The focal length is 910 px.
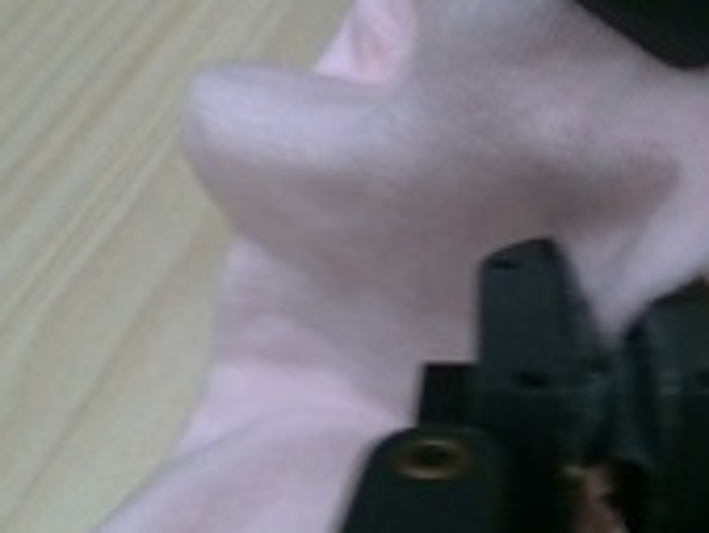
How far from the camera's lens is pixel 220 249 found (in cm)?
17.8

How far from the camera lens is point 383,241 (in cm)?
11.7

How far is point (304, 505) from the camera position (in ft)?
0.44

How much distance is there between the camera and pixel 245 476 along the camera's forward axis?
0.14m

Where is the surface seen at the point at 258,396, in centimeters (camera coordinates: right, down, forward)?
(-1.5, 2.1, 14.8)

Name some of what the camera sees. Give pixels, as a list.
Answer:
- pale pink sock (497, 165)

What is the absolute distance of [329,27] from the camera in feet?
0.65

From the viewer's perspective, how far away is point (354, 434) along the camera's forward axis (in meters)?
0.14

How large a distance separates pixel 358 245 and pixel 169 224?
0.07m

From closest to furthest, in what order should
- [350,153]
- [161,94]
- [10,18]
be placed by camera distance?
[350,153] → [161,94] → [10,18]

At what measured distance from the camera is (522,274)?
3.73 inches

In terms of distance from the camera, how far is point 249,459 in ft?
0.46

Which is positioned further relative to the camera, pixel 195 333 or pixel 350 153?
pixel 195 333

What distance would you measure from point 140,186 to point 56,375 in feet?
0.13

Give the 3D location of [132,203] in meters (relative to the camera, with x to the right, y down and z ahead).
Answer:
(-0.043, -0.012, 0.190)

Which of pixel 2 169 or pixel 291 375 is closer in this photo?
pixel 291 375

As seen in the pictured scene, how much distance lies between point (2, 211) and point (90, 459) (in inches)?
2.35

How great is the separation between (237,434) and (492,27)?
0.249 feet
